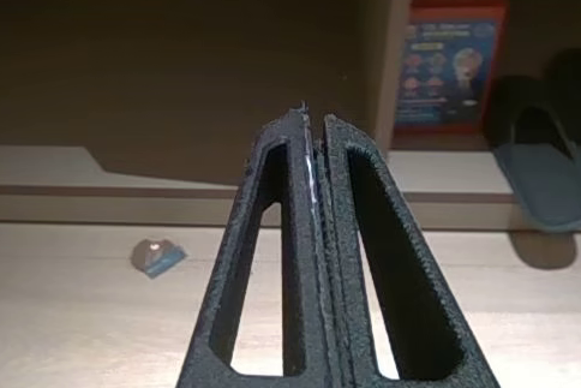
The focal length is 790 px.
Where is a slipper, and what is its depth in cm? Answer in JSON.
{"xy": [526, 138], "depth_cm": 100.9}
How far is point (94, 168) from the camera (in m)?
1.030
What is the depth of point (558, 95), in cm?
106.2
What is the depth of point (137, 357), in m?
0.915
